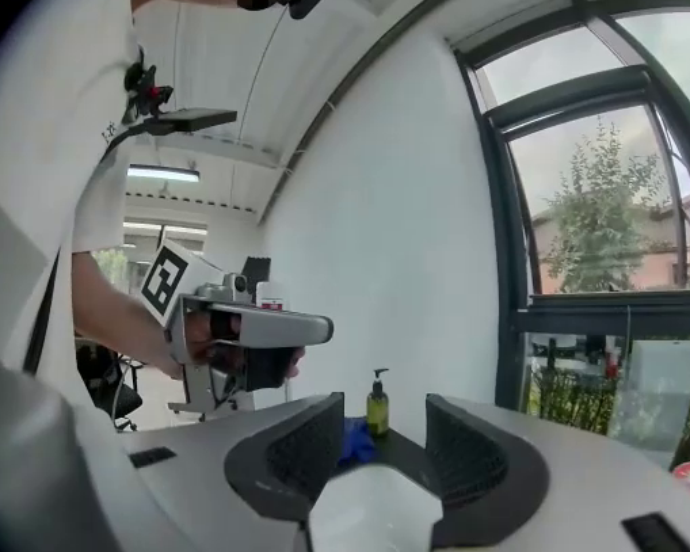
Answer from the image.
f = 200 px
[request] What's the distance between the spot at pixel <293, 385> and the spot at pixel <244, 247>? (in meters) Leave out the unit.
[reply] 2.81
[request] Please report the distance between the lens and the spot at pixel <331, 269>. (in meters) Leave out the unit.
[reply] 1.13
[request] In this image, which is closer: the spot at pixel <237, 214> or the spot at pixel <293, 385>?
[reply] spot at pixel <293, 385>
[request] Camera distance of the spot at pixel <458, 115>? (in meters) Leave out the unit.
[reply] 0.59
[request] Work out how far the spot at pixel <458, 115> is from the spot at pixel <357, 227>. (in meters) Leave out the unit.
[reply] 0.63
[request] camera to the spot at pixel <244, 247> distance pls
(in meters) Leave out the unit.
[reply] 3.59
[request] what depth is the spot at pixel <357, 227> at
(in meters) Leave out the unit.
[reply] 0.97
